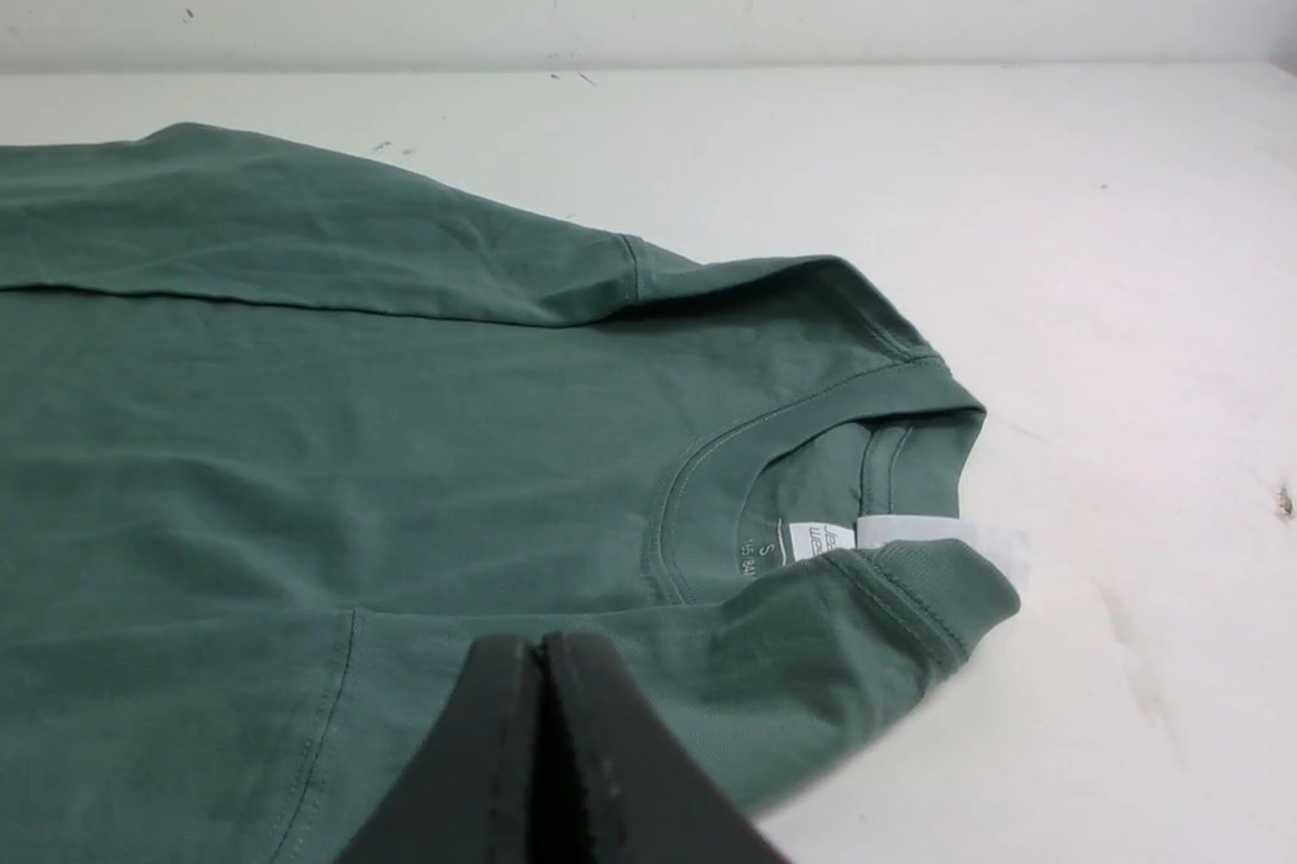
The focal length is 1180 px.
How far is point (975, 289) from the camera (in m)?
0.493
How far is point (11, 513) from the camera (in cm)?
36.9
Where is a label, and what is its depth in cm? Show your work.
Position in the image: (825, 537)
Opposite edges: (781, 543), (853, 543)
Apparent size = 853 − 781 = 72 px
True size ≈ 2.1 cm
Distance from the camera = focal length × true size ÷ apparent size = 1180 × 2.1 ÷ 72 = 34.4 cm
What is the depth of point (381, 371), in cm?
44.0
